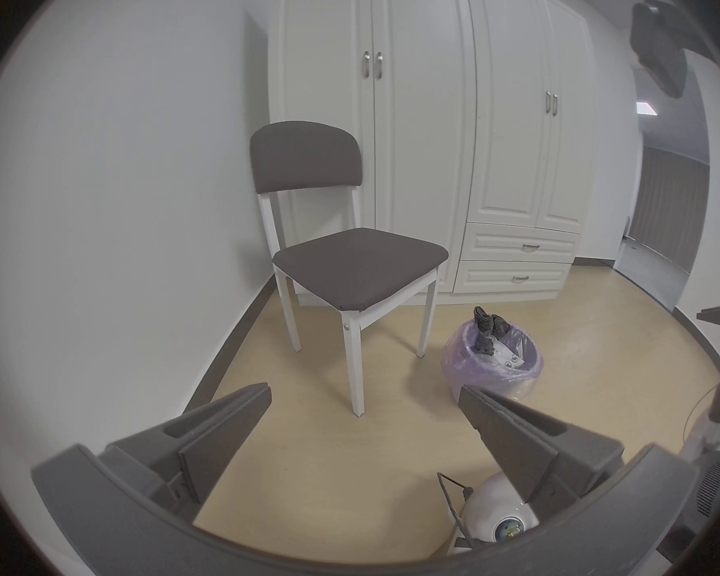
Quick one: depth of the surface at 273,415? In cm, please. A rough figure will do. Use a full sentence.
Looking through the camera, the surface at 273,415 is about 58 centimetres away.

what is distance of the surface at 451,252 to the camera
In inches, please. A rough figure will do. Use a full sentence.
The range from the camera to the surface at 451,252 is 35 inches.

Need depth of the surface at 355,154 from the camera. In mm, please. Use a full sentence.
Looking through the camera, the surface at 355,154 is about 657 millimetres away.

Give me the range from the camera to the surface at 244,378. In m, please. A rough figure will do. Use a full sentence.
The surface at 244,378 lies at roughly 0.70 metres from the camera.

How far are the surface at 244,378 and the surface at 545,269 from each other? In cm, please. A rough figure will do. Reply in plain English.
Straight-line distance, the surface at 244,378 to the surface at 545,269: 156 centimetres.

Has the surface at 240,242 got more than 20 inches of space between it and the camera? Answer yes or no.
Yes

